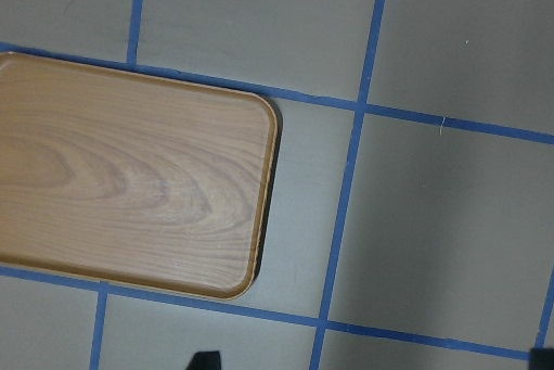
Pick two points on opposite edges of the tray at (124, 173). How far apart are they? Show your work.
Actual size ≈ 22.2 cm
Edges: (102, 278), (136, 74)
Apparent size = √((136 − 102)² + (278 − 74)²) = 207 px
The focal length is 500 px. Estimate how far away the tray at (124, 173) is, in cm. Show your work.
Depth = focal length × actual size ÷ apparent size = 500 × 22.2 ÷ 207 = 53.6 cm
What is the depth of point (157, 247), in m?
0.54
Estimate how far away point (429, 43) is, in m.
0.52
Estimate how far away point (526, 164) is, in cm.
53.2
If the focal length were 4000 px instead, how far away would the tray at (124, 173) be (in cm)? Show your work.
Depth = focal length × actual size ÷ apparent size = 4000 × 22.2 ÷ 207 = 429.0 cm
